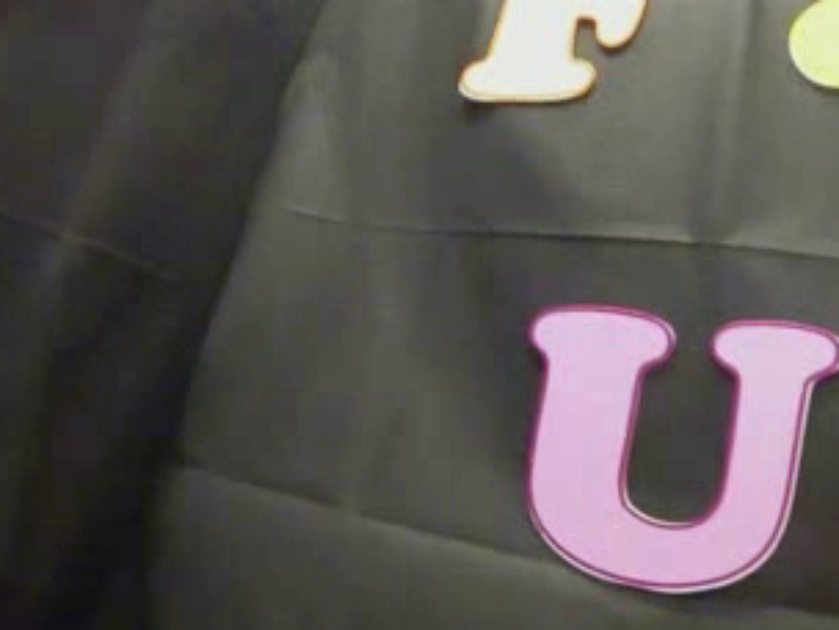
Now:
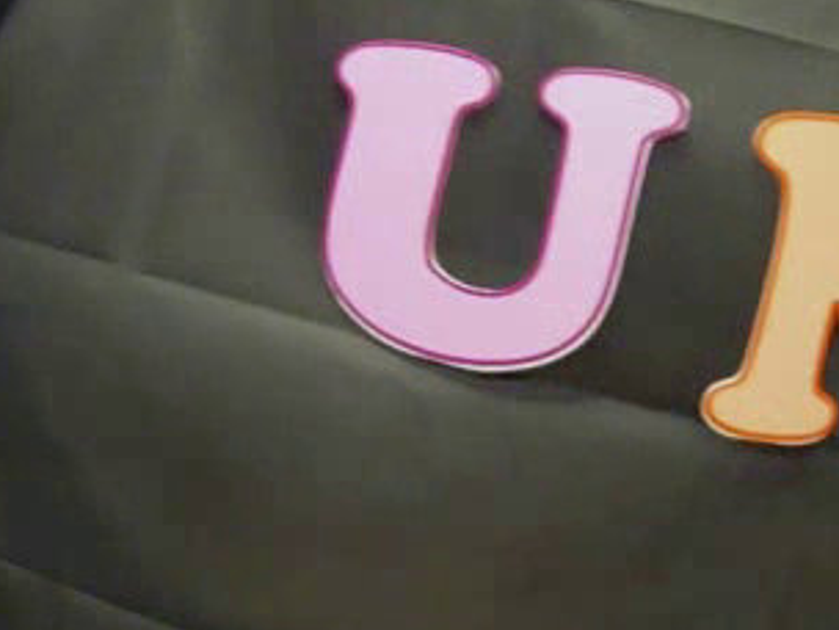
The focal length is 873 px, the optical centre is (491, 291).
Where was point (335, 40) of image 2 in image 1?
[525, 306]
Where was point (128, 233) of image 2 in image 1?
[353, 480]
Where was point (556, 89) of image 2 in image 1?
[725, 342]
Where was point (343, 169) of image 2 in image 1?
[541, 425]
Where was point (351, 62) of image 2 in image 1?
[542, 327]
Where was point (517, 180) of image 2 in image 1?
[696, 426]
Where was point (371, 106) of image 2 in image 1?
[563, 367]
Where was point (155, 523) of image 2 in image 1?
out of view
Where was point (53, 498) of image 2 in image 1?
out of view
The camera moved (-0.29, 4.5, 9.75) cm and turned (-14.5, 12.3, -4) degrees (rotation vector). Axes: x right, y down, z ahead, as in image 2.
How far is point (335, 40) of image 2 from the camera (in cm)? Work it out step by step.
Same point in image 1: (525, 306)
Lens distortion: too large to triangulate
Depth ≈ 77.5 cm
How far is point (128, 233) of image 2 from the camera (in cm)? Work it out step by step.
Same point in image 1: (353, 480)
Lens distortion: too large to triangulate
Depth ≈ 76.7 cm
